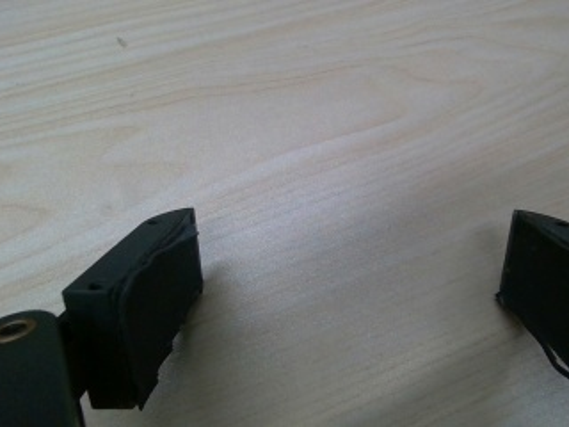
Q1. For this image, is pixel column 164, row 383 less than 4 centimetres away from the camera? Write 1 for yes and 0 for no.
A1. 0

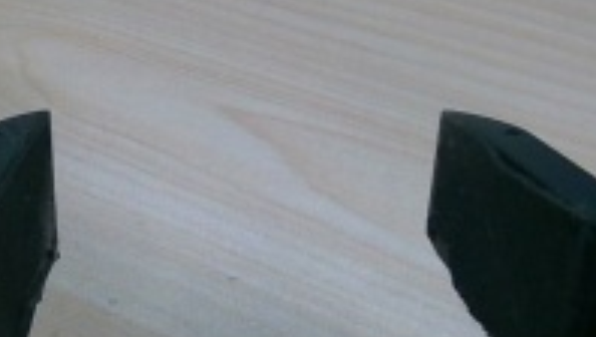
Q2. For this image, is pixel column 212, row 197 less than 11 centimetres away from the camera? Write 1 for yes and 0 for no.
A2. 0

